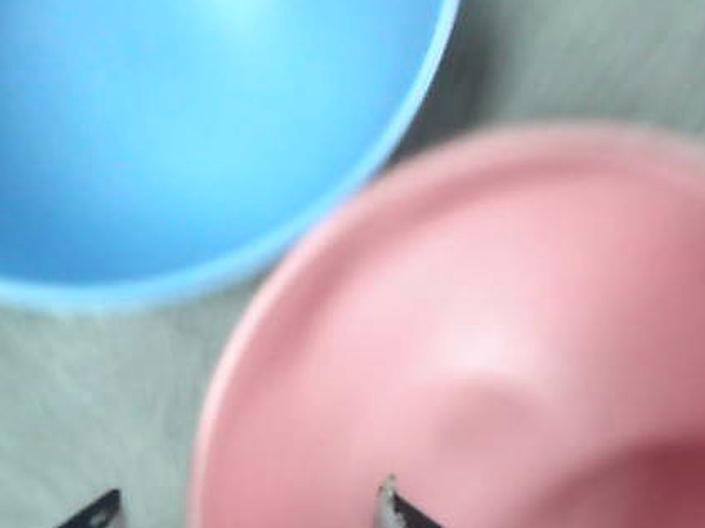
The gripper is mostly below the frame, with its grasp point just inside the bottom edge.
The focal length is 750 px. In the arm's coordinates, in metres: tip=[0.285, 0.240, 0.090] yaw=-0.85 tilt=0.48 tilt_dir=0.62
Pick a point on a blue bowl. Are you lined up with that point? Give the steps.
Blue bowl: pixel (77, 134)
Going straight down, the gripper lands at: (244, 497)
Offset right in the picture ≈ -0.044 m
Offset up in the picture ≈ 0.093 m
Picture right, in the arm's axes = (cos(yaw), sin(yaw)) = (cos(-0.85), sin(-0.85)) = (0.660, -0.751)
Picture up, in the arm's axes = (-sin(yaw), cos(yaw)) = (0.751, 0.660)
Move = offset right * picture right + offset up * picture up = -0.044 * (0.660, -0.751) + 0.093 * (0.751, 0.660) = (0.041, 0.094) m
Goal = tip + move = (0.285, 0.240) + (0.041, 0.094) = (0.326, 0.334) m
Length of the move = sqrt(0.041^2 + 0.094^2) = 0.103 m
Lined up (within 0.02 m)? 0.103 >= 0.02, so no
